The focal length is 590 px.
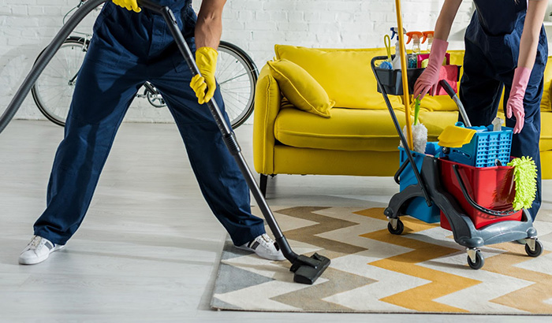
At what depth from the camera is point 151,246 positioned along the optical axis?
87.4 inches

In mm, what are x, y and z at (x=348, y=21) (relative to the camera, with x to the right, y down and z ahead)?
(628, -1205, 5078)

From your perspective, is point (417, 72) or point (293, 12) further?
point (293, 12)

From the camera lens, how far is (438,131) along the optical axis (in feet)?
9.65

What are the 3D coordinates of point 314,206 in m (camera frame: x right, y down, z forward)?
(0.18, 0.22, 2.80)

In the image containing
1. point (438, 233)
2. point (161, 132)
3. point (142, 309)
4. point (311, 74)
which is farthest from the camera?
point (161, 132)

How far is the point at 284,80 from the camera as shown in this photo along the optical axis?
2895 mm

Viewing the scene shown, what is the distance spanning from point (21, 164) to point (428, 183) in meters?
2.49

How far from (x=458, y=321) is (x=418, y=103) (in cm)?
91

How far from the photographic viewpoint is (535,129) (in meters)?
2.29

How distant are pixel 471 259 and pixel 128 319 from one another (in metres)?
1.15

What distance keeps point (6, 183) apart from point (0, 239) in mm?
941

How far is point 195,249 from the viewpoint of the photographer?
2195 mm

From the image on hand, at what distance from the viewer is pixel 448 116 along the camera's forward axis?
3018mm

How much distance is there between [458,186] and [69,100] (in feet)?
12.9

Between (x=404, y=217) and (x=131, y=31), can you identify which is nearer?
(x=131, y=31)

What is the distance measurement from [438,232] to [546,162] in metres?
0.85

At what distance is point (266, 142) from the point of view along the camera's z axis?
2848 mm

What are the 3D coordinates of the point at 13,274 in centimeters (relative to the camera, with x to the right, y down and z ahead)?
(-85, 37, 191)

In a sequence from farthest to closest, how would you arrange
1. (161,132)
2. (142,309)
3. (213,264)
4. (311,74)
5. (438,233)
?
(161,132), (311,74), (438,233), (213,264), (142,309)

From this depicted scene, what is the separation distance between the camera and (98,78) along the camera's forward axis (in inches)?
76.2

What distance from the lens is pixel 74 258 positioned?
2.06 m

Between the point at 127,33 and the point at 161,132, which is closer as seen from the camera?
the point at 127,33
